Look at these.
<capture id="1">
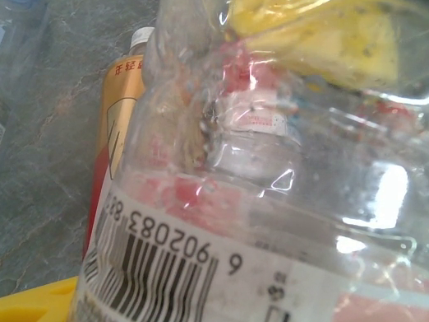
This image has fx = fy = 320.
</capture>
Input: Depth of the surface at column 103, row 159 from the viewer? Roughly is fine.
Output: 17 centimetres.
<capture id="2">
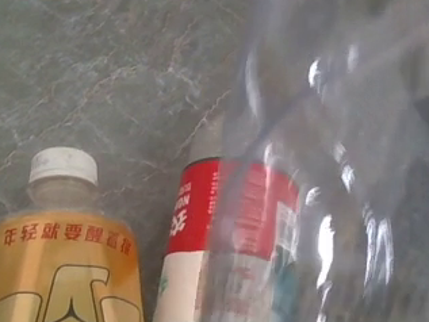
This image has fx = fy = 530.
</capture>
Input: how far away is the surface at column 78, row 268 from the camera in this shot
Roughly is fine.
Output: 21 centimetres.
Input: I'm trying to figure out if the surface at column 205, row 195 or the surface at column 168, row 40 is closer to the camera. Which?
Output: The surface at column 205, row 195.
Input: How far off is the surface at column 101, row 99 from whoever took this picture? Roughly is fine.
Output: 34 centimetres.
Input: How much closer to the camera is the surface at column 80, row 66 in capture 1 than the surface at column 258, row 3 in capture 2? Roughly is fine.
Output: 19 centimetres.
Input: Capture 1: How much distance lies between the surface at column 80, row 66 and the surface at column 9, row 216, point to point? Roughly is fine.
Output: 13 centimetres.
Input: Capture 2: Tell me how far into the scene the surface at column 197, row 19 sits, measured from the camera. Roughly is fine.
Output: 41 centimetres.
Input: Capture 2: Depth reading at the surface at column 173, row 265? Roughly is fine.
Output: 24 centimetres.
